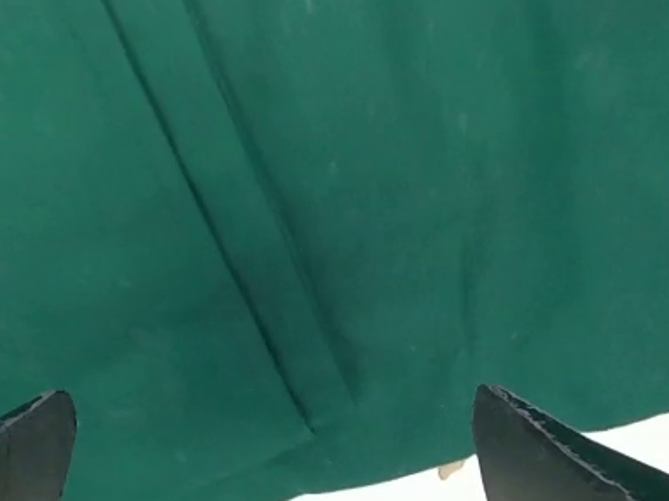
Question: In this picture, how far from the camera is the spot at pixel (x=598, y=477)? (in centimeters)
Answer: 9.2 centimetres

Question: Is the gap between the camera and the spot at pixel (x=317, y=171) smaller than 39 centimetres? Write 1 for yes and 0 for no.
Answer: 1

Question: Estimate depth: the spot at pixel (x=126, y=21). (in centimeters)
Answer: 16.5 centimetres

Question: Work out how far the spot at pixel (x=591, y=180) is from the camera's viewpoint. (in centimeters)
Answer: 21.7 centimetres

Question: Give me the depth of the spot at pixel (x=98, y=332). (in centimeters)
Answer: 20.2 centimetres

Question: how far apart the spot at pixel (x=317, y=171) and the spot at pixel (x=598, y=477)
(in centimeters)
Answer: 12.8 centimetres

Question: Give me the depth of the spot at pixel (x=615, y=343). (in centimeters)
Answer: 22.7 centimetres

Question: Guess how far the spot at pixel (x=374, y=439) is from the lens. (in centimeters)
Answer: 22.1 centimetres

